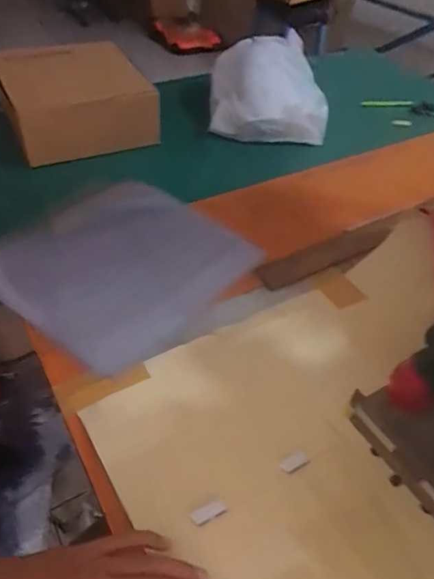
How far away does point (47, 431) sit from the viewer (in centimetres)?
128.7

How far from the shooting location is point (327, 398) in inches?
19.10

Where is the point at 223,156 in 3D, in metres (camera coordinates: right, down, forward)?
(0.013, -0.262, 0.898)

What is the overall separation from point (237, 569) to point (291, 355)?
0.802 feet

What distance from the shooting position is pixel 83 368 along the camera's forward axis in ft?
1.654

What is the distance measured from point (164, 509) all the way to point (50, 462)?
101.6 centimetres

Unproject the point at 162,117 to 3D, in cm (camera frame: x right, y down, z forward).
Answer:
(-11.2, -34.6, 91.7)

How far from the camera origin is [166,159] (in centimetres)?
87.5

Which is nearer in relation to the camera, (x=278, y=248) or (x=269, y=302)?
(x=269, y=302)

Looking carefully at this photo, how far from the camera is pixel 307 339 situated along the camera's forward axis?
0.552 meters

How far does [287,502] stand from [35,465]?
108.1 cm

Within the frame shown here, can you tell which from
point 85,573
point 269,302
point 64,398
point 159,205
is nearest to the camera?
point 85,573

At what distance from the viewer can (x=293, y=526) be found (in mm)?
390

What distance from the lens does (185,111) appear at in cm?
96.3

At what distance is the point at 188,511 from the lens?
382 millimetres

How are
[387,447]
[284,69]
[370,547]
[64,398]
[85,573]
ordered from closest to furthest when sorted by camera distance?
[85,573], [387,447], [370,547], [64,398], [284,69]

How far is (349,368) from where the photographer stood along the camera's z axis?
1.702ft

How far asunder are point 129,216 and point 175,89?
0.491 metres

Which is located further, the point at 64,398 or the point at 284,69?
the point at 284,69

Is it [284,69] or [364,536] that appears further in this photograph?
[284,69]

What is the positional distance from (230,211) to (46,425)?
93.7 centimetres

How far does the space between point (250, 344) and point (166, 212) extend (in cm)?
29.6

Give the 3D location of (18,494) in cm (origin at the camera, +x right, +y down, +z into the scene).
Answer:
(-57.4, 59.4, 122.0)
